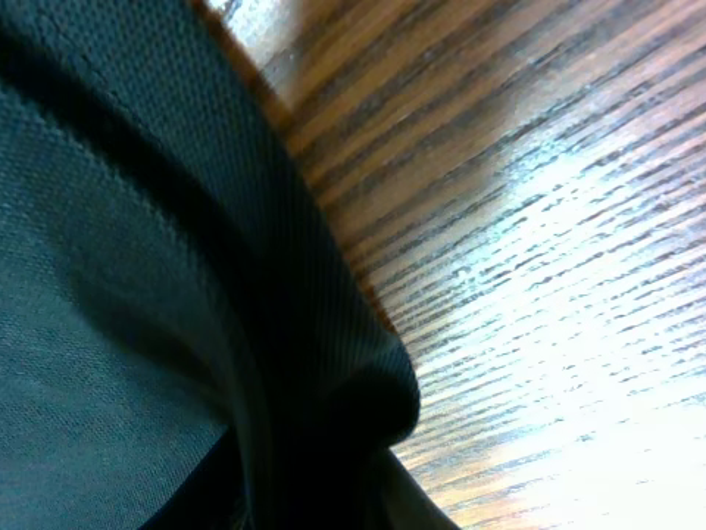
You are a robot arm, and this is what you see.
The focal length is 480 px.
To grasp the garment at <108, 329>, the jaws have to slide left.
